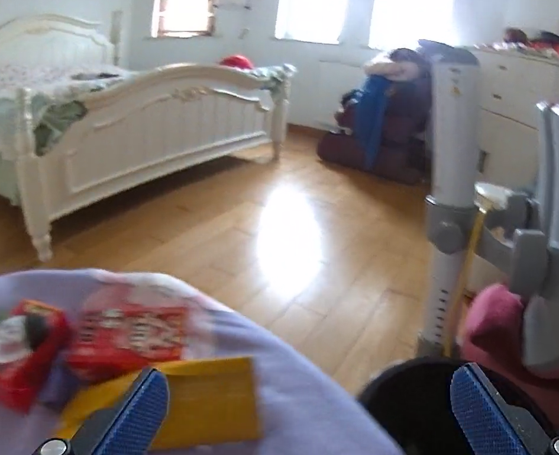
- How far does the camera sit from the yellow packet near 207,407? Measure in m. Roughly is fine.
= 0.2
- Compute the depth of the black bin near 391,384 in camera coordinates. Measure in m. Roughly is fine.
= 0.4
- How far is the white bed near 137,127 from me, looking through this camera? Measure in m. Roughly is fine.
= 1.6
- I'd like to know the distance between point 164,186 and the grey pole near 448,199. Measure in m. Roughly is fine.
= 1.7
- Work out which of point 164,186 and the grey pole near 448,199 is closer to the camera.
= grey pole near 448,199
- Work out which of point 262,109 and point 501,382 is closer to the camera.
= point 501,382
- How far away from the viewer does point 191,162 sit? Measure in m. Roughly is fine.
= 2.0
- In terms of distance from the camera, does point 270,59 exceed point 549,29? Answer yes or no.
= Yes.
